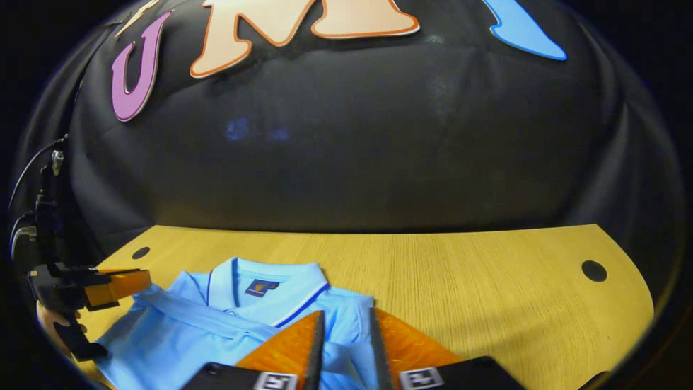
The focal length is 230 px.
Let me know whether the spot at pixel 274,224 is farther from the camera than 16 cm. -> Yes
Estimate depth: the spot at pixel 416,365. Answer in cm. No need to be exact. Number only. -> 6
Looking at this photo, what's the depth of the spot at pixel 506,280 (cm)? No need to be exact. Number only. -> 21
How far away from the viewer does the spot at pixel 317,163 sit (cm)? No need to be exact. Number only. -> 33
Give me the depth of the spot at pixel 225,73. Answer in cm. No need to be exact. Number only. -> 28
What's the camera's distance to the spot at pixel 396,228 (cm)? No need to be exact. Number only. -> 36
